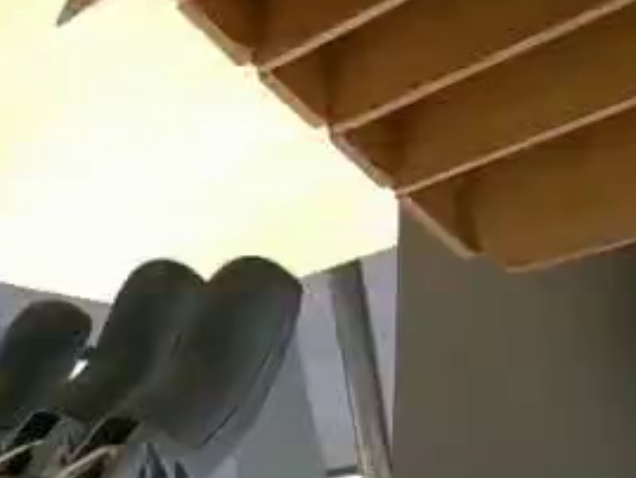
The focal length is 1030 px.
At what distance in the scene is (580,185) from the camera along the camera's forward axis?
25.9 cm

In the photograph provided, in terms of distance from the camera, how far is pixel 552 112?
237 mm

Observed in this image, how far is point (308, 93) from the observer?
0.241 m

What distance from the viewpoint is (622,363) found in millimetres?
289

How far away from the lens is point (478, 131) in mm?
248

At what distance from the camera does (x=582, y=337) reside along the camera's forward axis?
11.78 inches

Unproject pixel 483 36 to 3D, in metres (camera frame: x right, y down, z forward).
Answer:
(0.033, -0.042, 0.224)

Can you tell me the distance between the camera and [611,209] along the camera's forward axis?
0.254 m

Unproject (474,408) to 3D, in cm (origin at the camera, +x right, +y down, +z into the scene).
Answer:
(4.2, 4.8, 31.0)

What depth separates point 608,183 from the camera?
0.255 m

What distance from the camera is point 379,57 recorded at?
0.786ft
